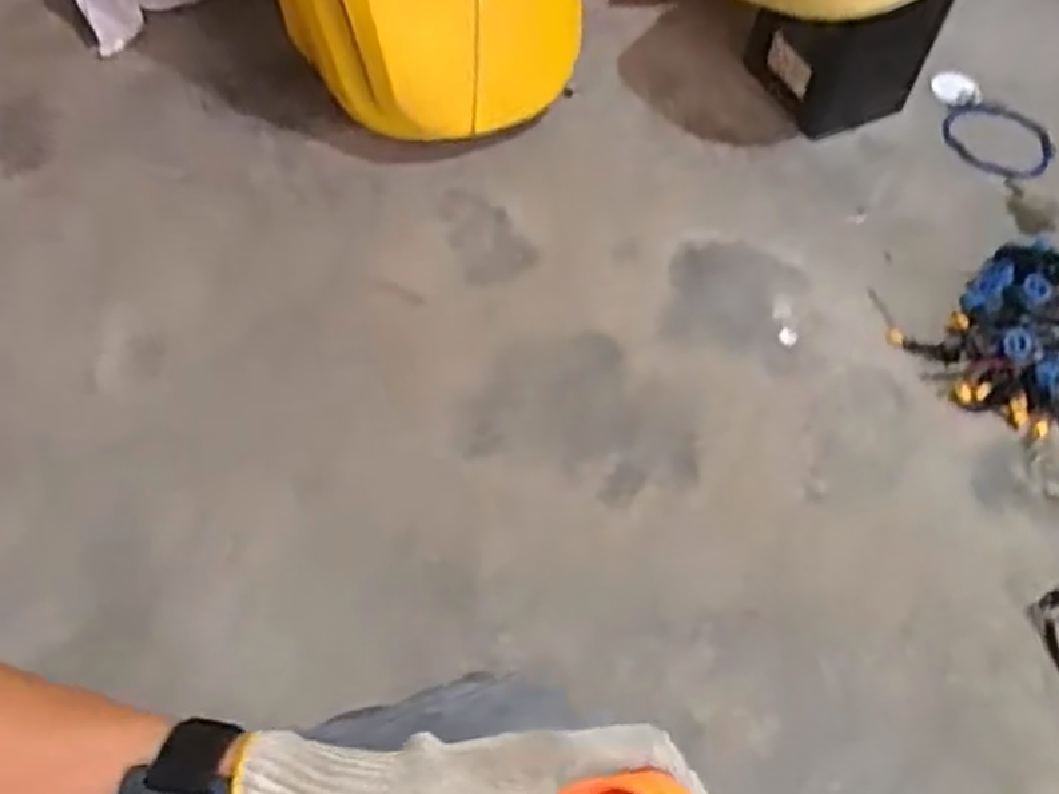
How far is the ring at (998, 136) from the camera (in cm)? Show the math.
Edge pixels: (944, 113), (1050, 166)
Actual span ≈ 16.4 cm
Apparent span = √((1050 - 944)² + (166 - 113)²) = 119 px
Focal length ≈ 1050 px
Depth = focal length × actual span / apparent span = 1050 × 16.4 / 119 = 144.7 cm
